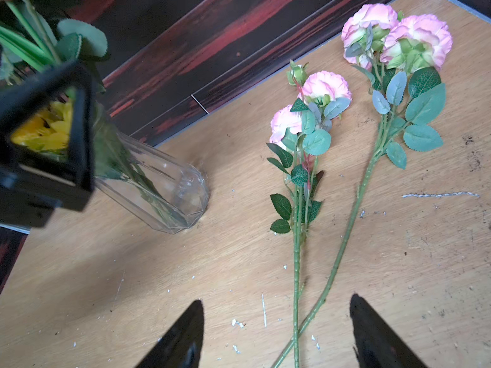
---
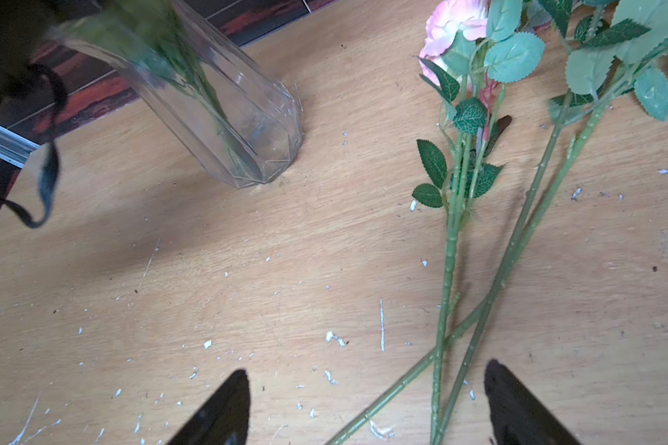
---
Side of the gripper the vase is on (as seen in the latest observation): left
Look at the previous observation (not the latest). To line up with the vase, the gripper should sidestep left.
